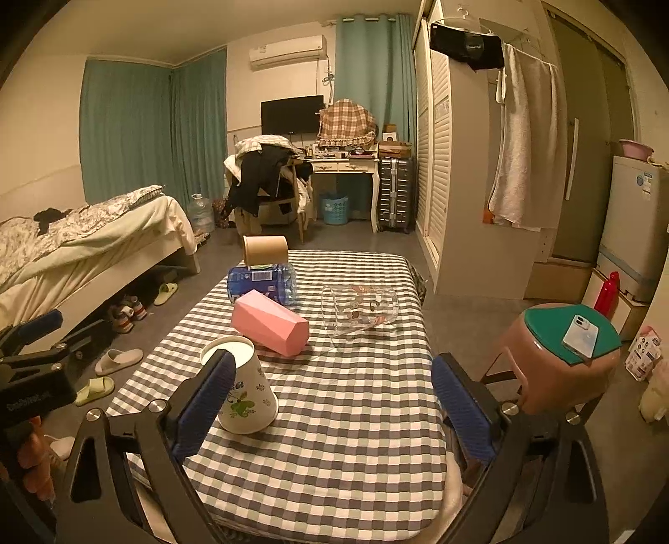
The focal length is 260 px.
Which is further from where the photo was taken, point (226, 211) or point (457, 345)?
point (226, 211)

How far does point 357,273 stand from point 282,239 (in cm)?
17.0

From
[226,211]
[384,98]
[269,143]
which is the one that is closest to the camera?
[269,143]

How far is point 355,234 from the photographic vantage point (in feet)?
7.742

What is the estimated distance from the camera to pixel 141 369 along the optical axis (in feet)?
0.899

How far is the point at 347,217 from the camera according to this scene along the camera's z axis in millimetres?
2672

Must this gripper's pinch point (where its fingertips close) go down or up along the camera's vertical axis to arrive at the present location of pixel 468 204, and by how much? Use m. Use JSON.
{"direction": "up", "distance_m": 0.418}

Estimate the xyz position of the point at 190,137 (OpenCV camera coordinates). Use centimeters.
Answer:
(-201.1, -200.3, 277.8)

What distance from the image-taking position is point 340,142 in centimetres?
228.6

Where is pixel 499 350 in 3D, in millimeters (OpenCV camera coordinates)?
(378, 158, 487)

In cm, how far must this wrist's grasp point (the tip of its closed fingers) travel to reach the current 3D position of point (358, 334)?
23.1

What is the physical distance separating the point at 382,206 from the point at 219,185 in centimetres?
219.1

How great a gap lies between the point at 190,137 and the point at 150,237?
2529 mm

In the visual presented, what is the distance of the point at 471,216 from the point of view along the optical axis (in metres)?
1.144

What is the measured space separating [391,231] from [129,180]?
312.4cm

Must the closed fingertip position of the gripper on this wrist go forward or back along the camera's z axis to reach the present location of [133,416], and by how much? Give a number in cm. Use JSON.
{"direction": "back", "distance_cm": 7.4}

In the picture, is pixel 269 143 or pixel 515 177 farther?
pixel 269 143

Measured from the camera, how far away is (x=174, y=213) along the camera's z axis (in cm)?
139.8

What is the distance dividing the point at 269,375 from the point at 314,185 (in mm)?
2673

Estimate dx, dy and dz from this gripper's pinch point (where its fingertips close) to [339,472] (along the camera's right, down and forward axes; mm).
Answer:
(4, 129, 50)

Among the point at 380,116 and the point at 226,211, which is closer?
the point at 226,211

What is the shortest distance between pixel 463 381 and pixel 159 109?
13.250 feet

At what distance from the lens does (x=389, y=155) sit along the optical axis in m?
2.114

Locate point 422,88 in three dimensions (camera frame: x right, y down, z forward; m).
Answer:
(0.804, -1.760, 1.758)

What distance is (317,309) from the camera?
0.413 meters

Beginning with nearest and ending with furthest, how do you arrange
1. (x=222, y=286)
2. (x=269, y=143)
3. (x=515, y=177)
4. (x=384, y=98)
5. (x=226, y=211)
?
(x=222, y=286)
(x=515, y=177)
(x=269, y=143)
(x=226, y=211)
(x=384, y=98)

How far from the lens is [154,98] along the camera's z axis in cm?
211.9
